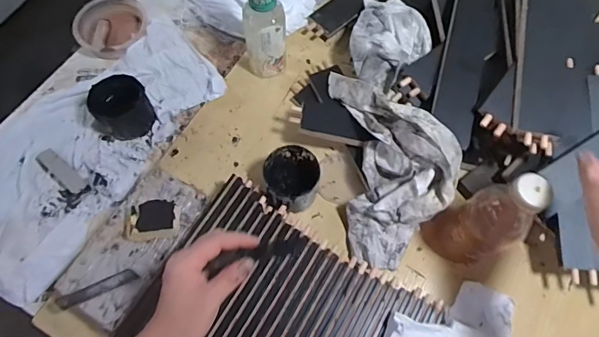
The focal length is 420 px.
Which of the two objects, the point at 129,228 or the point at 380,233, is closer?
the point at 129,228

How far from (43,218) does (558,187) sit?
2.405ft

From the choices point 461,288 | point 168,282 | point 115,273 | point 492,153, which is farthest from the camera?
point 492,153

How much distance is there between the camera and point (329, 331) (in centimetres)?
53.2

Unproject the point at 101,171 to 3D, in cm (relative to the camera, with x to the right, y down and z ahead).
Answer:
(-31.3, 0.4, 67.1)

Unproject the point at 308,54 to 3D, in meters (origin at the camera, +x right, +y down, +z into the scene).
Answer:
(0.017, -0.204, 0.760)

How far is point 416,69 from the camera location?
63.2 cm

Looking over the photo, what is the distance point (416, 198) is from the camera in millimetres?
558

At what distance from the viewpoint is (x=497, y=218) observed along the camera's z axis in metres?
0.488

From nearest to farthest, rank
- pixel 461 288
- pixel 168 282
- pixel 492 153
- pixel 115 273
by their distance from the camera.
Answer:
pixel 168 282 < pixel 115 273 < pixel 461 288 < pixel 492 153

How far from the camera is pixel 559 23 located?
2.047 feet

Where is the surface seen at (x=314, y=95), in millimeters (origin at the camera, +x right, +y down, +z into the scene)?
(25, -121, 703)

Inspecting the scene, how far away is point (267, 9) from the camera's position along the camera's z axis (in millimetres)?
613

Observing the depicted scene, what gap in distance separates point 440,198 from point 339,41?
367 mm

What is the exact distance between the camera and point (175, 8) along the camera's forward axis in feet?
2.683

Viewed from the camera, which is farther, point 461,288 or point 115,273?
point 461,288

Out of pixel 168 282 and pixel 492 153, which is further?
pixel 492 153

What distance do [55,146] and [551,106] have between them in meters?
0.779

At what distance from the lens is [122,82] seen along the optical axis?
66.2cm

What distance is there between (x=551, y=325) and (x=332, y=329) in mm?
316

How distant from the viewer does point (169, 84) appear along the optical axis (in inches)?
29.65

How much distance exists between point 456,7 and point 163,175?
1.644 feet

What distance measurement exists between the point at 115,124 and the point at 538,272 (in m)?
0.667
